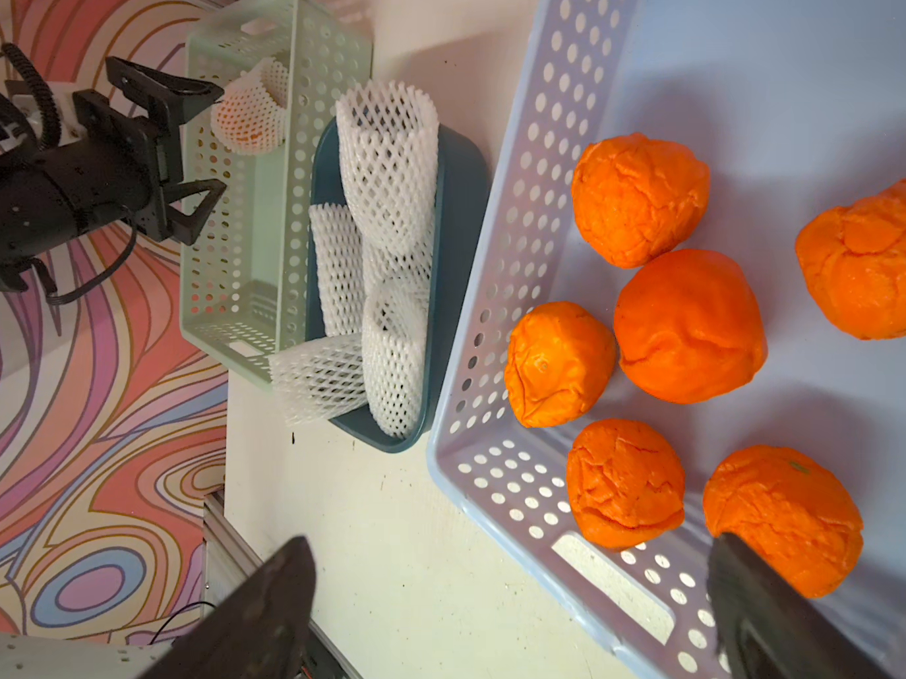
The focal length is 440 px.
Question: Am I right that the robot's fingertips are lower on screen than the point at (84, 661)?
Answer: No.

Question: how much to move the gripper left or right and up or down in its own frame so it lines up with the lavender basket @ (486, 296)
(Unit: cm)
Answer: Go 2.1 centimetres to the left and 2.7 centimetres down.

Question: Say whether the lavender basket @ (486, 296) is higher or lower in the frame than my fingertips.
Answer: The lavender basket @ (486, 296) is higher in the frame.

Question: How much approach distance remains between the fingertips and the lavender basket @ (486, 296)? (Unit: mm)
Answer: 181 millimetres along the approach axis.

